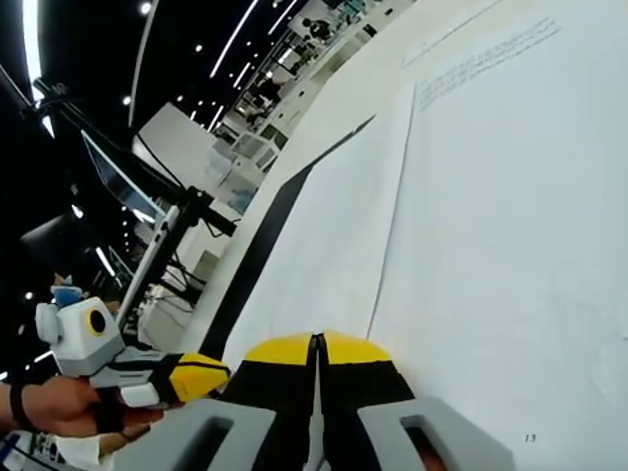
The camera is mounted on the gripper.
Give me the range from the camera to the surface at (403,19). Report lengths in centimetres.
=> approximately 57.2 cm
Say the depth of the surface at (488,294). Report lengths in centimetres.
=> approximately 7.8 cm
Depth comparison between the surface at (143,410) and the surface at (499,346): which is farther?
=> the surface at (143,410)
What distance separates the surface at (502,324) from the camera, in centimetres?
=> approximately 6.8 cm
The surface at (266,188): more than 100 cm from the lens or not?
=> nope
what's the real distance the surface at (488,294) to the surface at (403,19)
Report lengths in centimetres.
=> approximately 80.1 cm
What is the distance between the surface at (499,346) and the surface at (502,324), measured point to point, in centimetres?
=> approximately 0.7 cm
